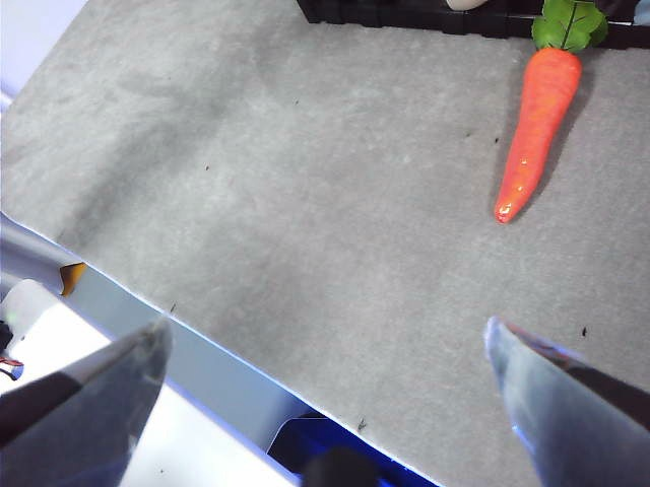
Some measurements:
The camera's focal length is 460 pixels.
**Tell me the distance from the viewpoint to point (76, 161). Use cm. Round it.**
61cm

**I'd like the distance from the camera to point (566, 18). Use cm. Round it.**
34cm

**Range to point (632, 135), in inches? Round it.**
13in

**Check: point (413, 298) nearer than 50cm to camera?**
Yes

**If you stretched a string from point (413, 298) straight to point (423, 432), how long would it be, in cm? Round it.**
10cm

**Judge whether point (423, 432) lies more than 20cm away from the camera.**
Yes

